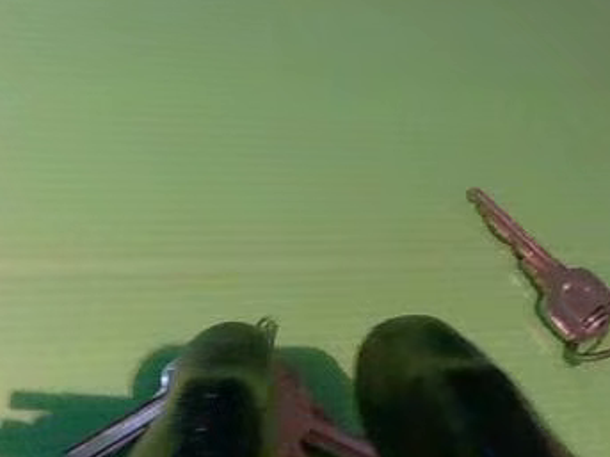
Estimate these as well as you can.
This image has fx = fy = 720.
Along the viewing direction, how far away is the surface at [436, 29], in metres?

Maybe 0.230 metres.

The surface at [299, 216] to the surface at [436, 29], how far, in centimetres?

Looks like 8.7 centimetres.

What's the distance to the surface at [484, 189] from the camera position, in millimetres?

204 millimetres, roughly.

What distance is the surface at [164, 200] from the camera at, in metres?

Its depth is about 0.172 metres.

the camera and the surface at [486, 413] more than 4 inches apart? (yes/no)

no

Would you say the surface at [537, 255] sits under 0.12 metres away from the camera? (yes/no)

no

